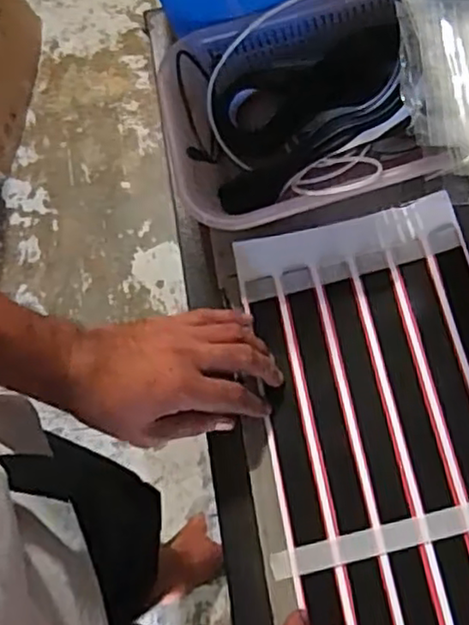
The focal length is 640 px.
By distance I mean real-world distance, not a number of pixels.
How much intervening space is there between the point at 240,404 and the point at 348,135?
0.813 feet

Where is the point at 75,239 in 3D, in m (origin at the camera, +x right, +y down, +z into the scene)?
(-0.361, -0.182, 1.552)

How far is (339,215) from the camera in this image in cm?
60.0

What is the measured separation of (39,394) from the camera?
510 mm

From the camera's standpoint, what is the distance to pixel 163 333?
20.91 inches

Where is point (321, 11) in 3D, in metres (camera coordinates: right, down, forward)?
(0.085, -0.299, 0.587)

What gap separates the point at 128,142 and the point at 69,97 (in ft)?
0.844

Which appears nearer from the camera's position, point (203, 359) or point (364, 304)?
point (203, 359)

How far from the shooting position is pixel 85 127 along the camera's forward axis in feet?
5.486

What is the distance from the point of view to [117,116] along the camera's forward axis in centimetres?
165.5

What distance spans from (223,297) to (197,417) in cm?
12.1

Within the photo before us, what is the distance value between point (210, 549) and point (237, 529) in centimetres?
69.0

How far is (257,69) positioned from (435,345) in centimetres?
32.1

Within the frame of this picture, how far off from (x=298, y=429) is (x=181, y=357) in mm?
131

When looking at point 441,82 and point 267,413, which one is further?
point 267,413

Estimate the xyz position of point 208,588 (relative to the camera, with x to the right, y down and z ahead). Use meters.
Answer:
(-0.033, 0.482, 1.305)

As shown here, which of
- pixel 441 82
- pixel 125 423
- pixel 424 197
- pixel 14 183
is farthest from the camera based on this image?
pixel 14 183

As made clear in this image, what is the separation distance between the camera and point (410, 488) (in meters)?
0.532

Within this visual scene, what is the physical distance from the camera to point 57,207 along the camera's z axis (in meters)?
1.603

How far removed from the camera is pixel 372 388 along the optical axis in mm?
567

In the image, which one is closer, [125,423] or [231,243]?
[125,423]

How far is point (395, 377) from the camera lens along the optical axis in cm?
56.0

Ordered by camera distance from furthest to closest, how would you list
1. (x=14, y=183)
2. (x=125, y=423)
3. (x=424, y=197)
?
1. (x=14, y=183)
2. (x=424, y=197)
3. (x=125, y=423)
